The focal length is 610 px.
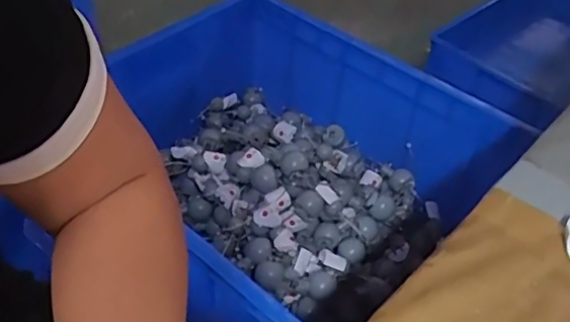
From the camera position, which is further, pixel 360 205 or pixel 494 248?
pixel 360 205

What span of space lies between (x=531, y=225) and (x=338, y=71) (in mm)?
600

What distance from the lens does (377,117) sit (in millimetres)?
986

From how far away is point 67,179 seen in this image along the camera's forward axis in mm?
304

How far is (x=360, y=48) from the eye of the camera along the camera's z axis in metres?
0.959

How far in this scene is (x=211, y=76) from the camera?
1.151 m

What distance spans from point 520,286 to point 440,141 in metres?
0.507

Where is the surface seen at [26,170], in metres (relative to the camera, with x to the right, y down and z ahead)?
(-0.119, 0.004, 0.283)

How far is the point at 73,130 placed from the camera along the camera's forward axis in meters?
0.285

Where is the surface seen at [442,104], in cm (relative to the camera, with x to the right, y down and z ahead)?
(22.3, -7.9, 86.2)

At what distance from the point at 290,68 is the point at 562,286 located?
2.534 ft

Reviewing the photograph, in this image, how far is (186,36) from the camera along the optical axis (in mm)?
1147

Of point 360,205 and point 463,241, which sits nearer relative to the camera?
point 463,241

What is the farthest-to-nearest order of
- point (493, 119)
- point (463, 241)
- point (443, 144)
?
point (443, 144) → point (493, 119) → point (463, 241)

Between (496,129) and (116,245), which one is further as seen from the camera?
(496,129)

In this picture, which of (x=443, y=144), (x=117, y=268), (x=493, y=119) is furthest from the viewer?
(x=443, y=144)

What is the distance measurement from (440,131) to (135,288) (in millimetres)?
675

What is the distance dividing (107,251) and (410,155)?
28.31 inches

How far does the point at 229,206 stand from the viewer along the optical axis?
2.807 ft

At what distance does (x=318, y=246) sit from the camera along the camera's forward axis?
82.2cm

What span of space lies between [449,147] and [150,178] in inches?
25.32

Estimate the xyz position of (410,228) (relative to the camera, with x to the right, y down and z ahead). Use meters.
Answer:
(0.184, 0.099, 0.901)

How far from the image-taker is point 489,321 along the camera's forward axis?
0.388 meters
